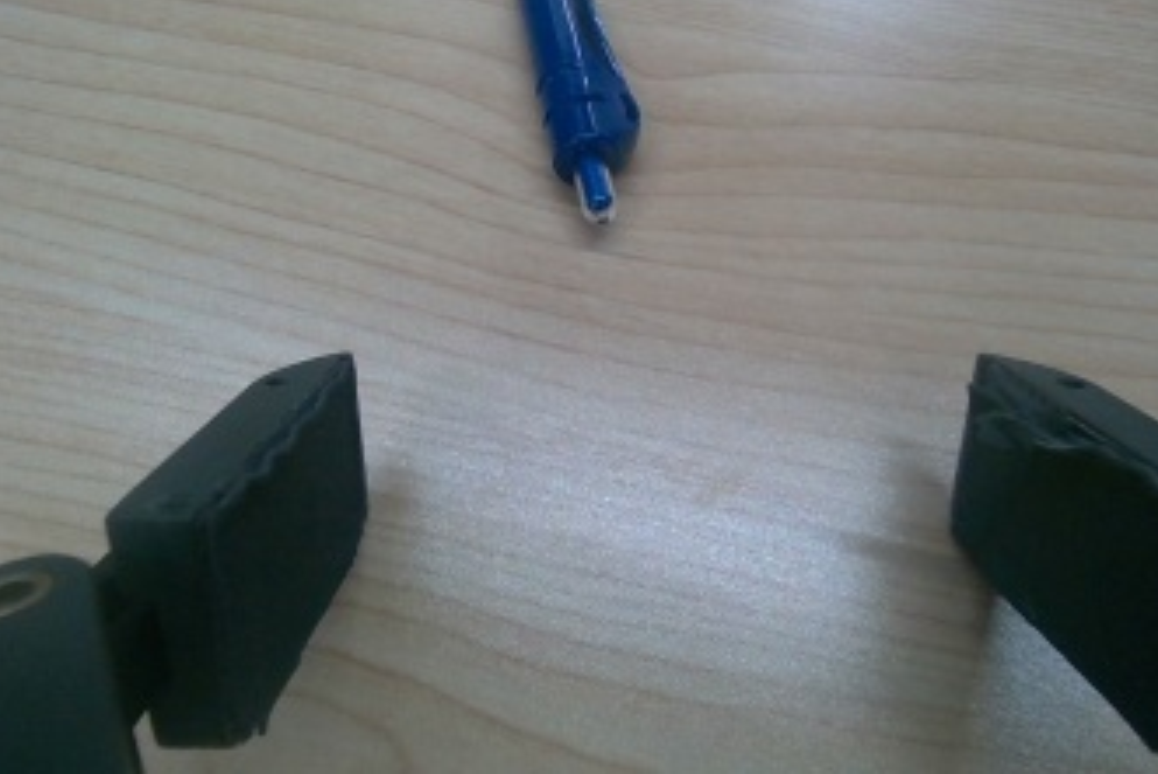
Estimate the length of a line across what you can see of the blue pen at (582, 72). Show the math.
Real span ~ 1.5 cm
Edges: (535, 83), (617, 65)
Span in pixels = sqrt((617 - 535)**2 + (83 - 65)**2) = 84 px
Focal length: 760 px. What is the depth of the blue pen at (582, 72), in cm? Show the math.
Depth = focal length * real span / span in pixels = 760 * 1.5 / 84 = 13.6 cm
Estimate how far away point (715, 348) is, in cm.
11.5
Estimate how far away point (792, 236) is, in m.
0.125
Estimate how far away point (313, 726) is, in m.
0.092
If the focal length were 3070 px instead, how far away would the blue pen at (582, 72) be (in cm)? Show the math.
Depth = focal length * real span / span in pixels = 3070 * 1.5 / 84 = 54.8 cm
